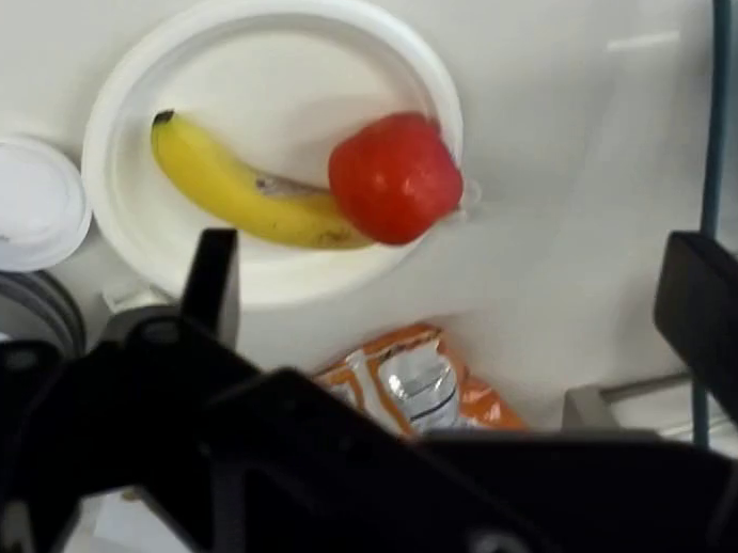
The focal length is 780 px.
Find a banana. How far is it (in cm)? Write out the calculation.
Location: (278, 209)
Opposite edges: (151, 140), (354, 248)
Size in pixels = sqrt((354 - 151)^2 + (248 - 140)^2) = 230 px
True size: about 13.8 cm
Depth = focal length * true size / size in pixels = 780 * 13.8 / 230 = 46.8 cm
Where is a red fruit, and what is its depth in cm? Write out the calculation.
Location: (396, 185)
Opposite edges: (340, 208), (449, 152)
Size in pixels = sqrt((449 - 340)^2 + (208 - 152)^2) = 123 px
True size: about 6.8 cm
Depth = focal length * true size / size in pixels = 780 * 6.8 / 123 = 43.1 cm
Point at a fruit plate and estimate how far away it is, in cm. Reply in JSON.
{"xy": [282, 62], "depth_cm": 44.5}
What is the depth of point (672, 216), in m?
0.562
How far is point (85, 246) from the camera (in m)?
0.500
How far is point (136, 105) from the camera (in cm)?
43.7
